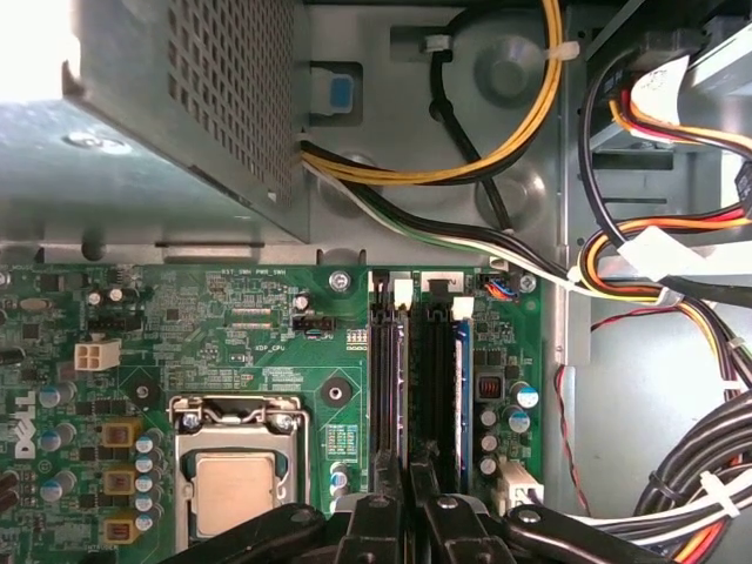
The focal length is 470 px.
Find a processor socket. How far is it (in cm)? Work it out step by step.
Location: (234, 481)
Endpoints: (175, 473), (309, 467)
Size in pixels = √((309 − 175)² + (473 − 467)²) = 134 px
Physical size ≈ 5.0 cm
Depth = focal length × physical size ÷ size in pixels = 470 × 5.0 ÷ 134 = 17.5 cm
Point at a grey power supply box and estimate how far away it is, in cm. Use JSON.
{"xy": [176, 118], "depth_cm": 6.0}
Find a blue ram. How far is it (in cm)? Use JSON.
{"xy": [463, 388], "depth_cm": 15.5}
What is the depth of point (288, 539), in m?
0.087
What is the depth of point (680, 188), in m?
0.185
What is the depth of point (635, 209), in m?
0.185
